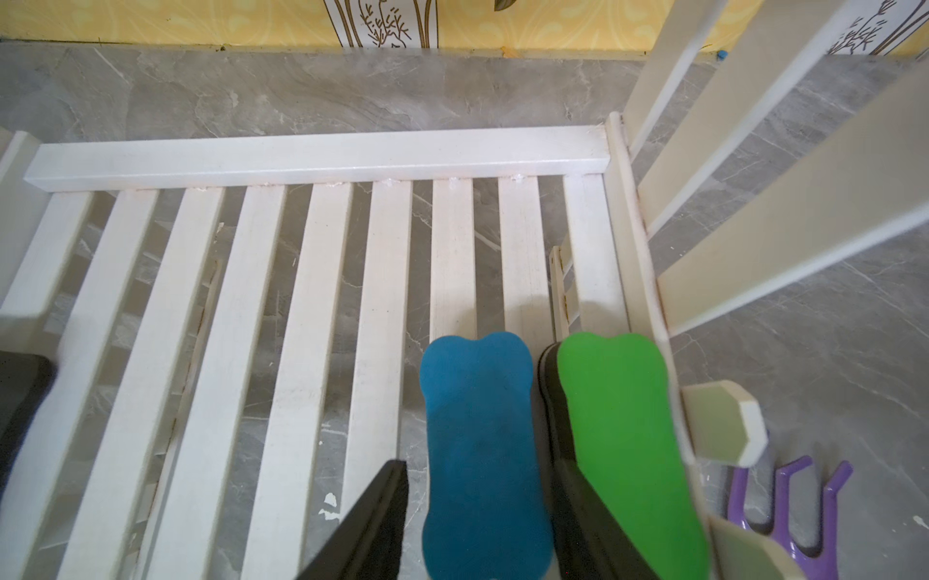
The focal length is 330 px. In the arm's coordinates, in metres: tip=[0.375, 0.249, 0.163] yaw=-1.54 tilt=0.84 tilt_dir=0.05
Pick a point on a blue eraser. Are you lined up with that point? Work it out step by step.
Blue eraser: pixel (478, 426)
Spot straight below the gripper: (476, 474)
Offset right in the image ≈ 0.000 m
Offset up in the image ≈ 0.013 m
Image right, in the arm's axes = (cos(yaw), sin(yaw)) = (cos(-1.54), sin(-1.54)) = (0.031, -1.000)
Image up, in the arm's axes = (-sin(yaw), cos(yaw)) = (1.000, 0.031)
Move = offset right × image right + offset up × image up = 0.000 × (0.031, -1.000) + 0.013 × (1.000, 0.031) = (0.013, 0.000) m
Target = tip + move = (0.375, 0.249) + (0.013, 0.000) = (0.388, 0.249) m
Distance to move = √(0.013² + 0.000²) = 0.013 m
Lined up (within 0.02 m)? 0.013 < 0.02, so yes
